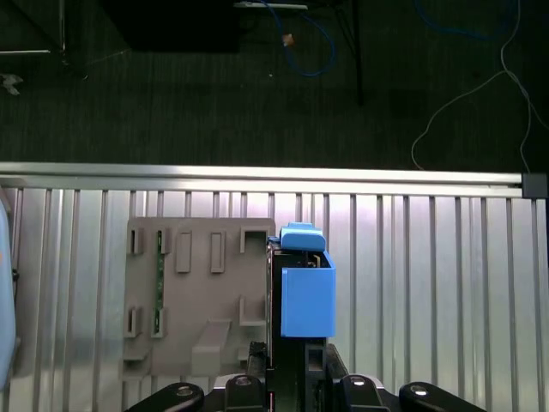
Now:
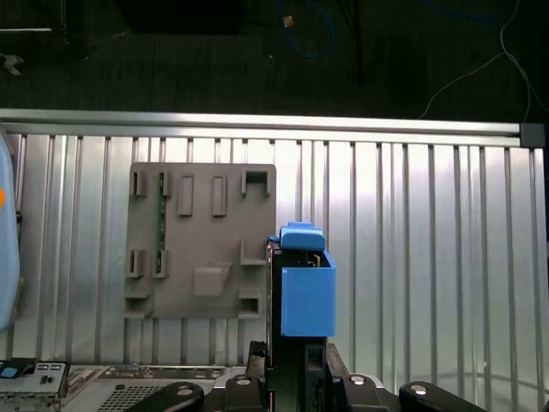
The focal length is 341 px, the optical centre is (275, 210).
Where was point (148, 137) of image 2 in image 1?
[146, 191]
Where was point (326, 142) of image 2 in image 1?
[326, 194]
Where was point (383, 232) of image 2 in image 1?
[384, 286]
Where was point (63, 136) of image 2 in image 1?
[60, 190]
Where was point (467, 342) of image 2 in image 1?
[469, 397]
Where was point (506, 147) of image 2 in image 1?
[508, 198]
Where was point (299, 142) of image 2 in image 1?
[299, 194]
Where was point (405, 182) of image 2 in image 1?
[406, 235]
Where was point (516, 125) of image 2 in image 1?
[518, 176]
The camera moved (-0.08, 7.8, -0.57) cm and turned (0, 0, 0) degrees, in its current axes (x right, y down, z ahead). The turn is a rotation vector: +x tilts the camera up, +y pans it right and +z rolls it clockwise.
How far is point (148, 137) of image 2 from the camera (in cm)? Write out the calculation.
Same point in image 1: (146, 191)
Lens distortion: small
Corrected for the turn = (146, 191) rotated by (0, 0, 0) degrees = (146, 191)
Disparity in y = 191 - 137 = 54 px
Pixels from centre = 191 - 210 = -19 px
Depth = (focal length * move down - pixels from centre * move ahead) / disparity = (341 * 7.8 - (-19) * (-0.57)) / 54 = (2659.8 - 10.83) / 54 = 2648.97 / 54 = 49.1 cm
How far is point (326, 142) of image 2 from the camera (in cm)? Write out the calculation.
Same point in image 1: (326, 194)
Lens distortion: small
Corrected for the turn = (326, 194) rotated by (0, 0, 0) degrees = (326, 194)
Disparity in y = 194 - 142 = 52 px
Pixels from centre = 194 - 210 = -16 px
Depth = (focal length * move down - pixels from centre * move ahead) / disparity = (341 * 7.8 - (-16) * (-0.57)) / 52 = (2659.8 - 9.12) / 52 = 2650.68 / 52 = 51.0 cm
